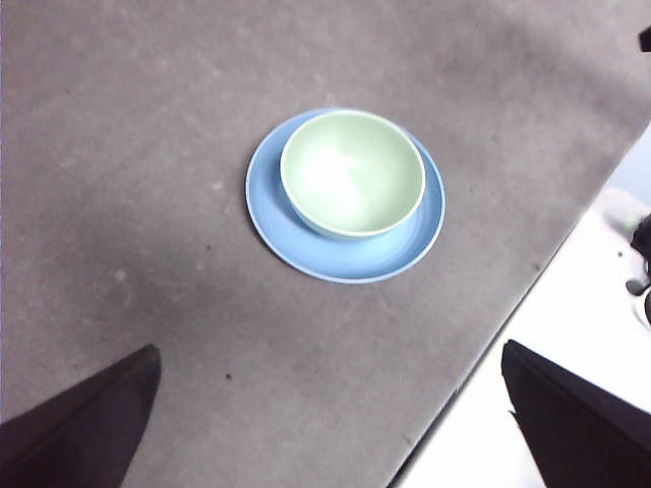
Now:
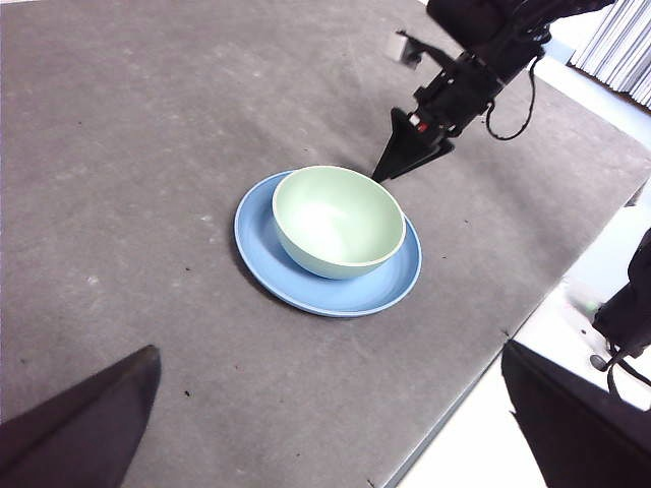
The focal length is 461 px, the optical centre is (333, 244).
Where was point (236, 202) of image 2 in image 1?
[245, 162]
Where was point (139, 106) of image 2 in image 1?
[124, 57]
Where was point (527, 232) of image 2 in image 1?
[563, 141]
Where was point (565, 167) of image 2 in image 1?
[610, 45]
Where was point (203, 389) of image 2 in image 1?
[243, 371]
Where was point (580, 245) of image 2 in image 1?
[621, 147]
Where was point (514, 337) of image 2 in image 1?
[545, 270]
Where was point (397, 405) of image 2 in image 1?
[427, 360]
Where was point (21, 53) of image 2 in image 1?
out of view
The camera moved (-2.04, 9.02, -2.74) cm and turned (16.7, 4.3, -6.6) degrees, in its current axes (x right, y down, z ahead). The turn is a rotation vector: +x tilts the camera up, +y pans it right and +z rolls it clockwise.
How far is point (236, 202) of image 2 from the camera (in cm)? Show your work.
Same point in image 1: (245, 162)
Lens distortion: small
Corrected for the turn = (245, 162) rotated by (-16.7, -4.3, 6.6) degrees = (212, 285)
Parallax in y = 285 - 202 = 83 px
Pixels from centre = 285 - 244 = 41 px
Depth = (focal length · move down - pixels from centre · move ahead) / parallax = (461 · 9.02 - 41 · (-2.74)) / 83 = (4158.22 - (-112.34)) / 83 = 4270.56 / 83 = 51.5 cm
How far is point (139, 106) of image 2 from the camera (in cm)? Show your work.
Same point in image 1: (124, 57)
Lens distortion: small
Corrected for the turn = (124, 57) rotated by (-16.7, -4.3, 6.6) degrees = (114, 174)
Parallax in y = 174 - 106 = 68 px
Pixels from centre = 174 - 244 = -70 px
Depth = (focal length · move down - pixels from centre · move ahead) / parallax = (461 · 9.02 - (-70) · (-2.74)) / 68 = (4158.22 - 191.8) / 68 = 3966.42 / 68 = 58.3 cm
